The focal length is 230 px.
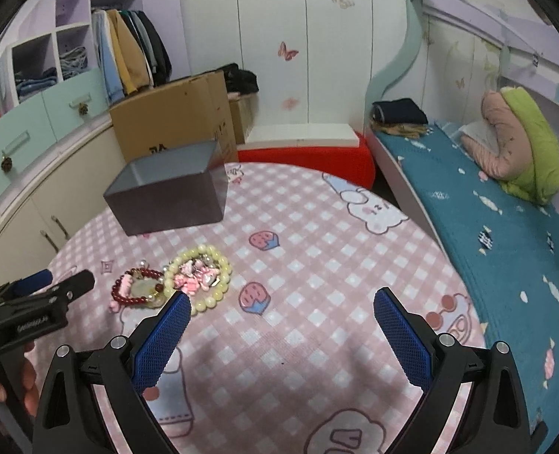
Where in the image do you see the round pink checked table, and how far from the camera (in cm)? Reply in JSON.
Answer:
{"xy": [321, 266], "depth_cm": 20.8}

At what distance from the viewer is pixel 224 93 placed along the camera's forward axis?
917mm

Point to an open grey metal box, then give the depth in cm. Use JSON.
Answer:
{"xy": [169, 198], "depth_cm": 23.2}

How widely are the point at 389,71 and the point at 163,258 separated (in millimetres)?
1574

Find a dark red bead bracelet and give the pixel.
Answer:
[130, 290]

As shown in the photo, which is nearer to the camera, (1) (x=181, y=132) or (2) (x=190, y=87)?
(2) (x=190, y=87)

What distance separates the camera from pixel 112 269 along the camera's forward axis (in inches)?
8.73

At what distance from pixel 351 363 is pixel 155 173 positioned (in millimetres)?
342

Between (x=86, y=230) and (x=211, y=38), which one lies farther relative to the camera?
(x=211, y=38)

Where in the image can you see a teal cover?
[507,213]

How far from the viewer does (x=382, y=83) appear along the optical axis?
1.154 m

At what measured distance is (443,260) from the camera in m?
0.193

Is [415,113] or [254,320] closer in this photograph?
[254,320]

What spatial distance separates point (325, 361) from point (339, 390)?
0.99 inches

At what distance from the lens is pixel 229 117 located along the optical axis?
1.018m

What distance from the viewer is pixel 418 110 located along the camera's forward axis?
104.7 cm

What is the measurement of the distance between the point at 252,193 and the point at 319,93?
4.310 feet

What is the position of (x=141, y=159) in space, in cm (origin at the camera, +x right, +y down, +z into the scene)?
(-20.3, -10.0, 28.4)

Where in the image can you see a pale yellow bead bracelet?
(202, 277)

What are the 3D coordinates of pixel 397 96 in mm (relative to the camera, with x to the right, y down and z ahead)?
(785, -873, 1201)

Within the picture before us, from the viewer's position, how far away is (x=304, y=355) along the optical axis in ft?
0.490

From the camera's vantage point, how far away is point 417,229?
229mm
